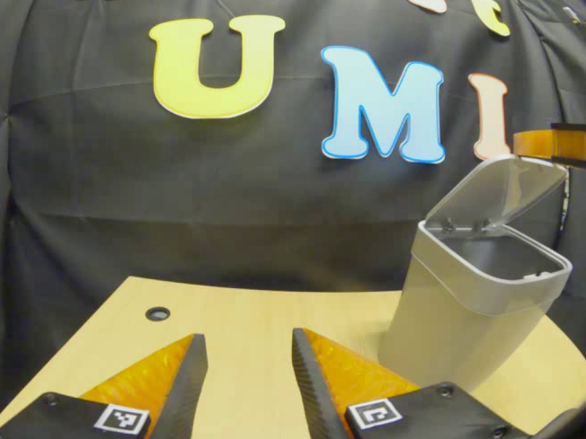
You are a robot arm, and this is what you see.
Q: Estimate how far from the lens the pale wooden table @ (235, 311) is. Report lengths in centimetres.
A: 68 centimetres.
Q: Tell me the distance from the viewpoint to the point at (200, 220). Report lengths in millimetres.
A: 714 millimetres.
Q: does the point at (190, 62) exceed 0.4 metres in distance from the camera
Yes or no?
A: Yes.
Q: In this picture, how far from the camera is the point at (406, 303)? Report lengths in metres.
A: 0.45 metres.
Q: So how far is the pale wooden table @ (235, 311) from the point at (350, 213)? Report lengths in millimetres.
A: 415 millimetres.
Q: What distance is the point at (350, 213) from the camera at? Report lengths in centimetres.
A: 76 centimetres.
